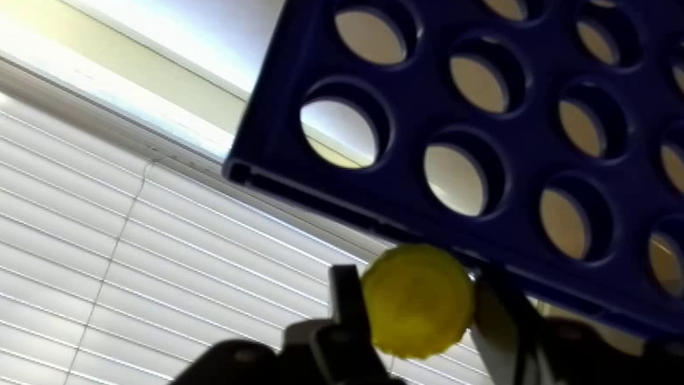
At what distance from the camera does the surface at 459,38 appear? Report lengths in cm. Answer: 17.5 cm
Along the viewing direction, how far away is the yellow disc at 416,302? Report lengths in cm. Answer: 15.5 cm
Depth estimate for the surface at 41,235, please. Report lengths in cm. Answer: 54.7 cm
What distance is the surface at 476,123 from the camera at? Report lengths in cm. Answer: 16.9 cm
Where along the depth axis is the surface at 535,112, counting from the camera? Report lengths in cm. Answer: 17.6 cm
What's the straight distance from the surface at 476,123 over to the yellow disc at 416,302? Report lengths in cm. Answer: 4.9 cm
